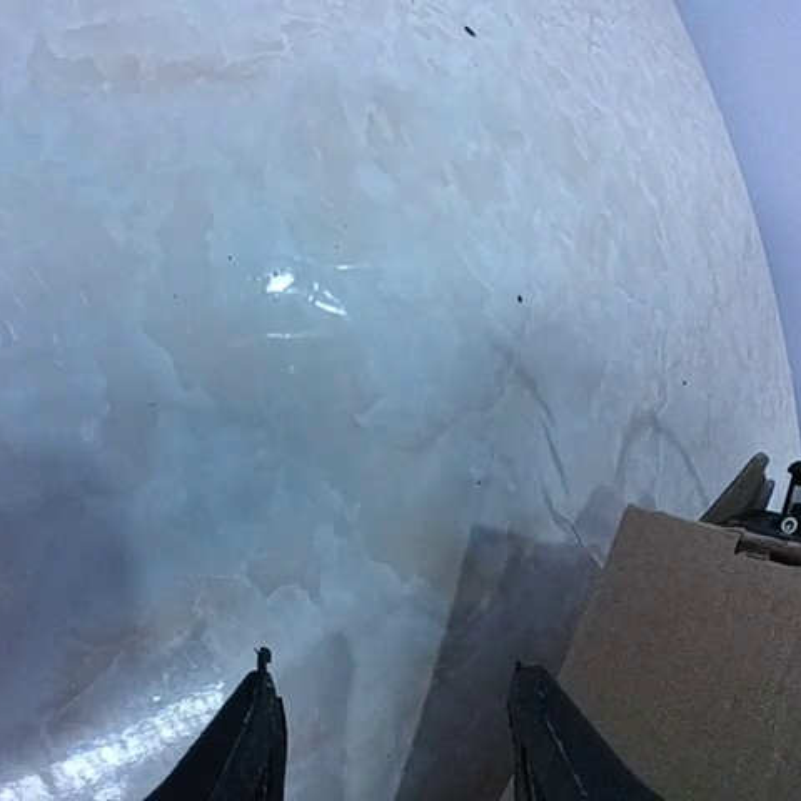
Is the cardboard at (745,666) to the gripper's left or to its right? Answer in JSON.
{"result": "right"}

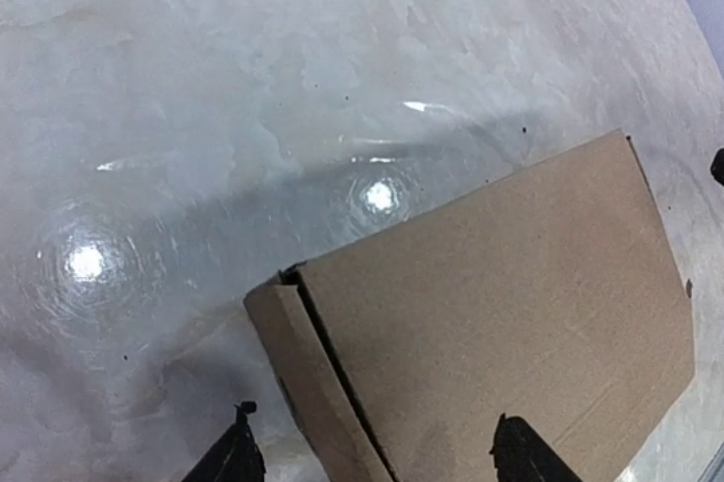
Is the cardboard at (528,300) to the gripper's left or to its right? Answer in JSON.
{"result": "right"}

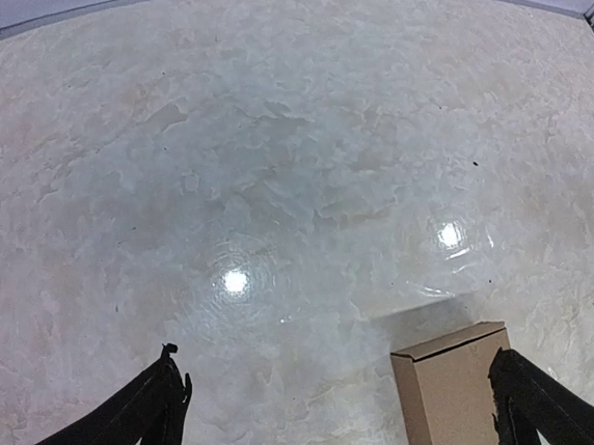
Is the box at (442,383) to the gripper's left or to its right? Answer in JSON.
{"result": "right"}

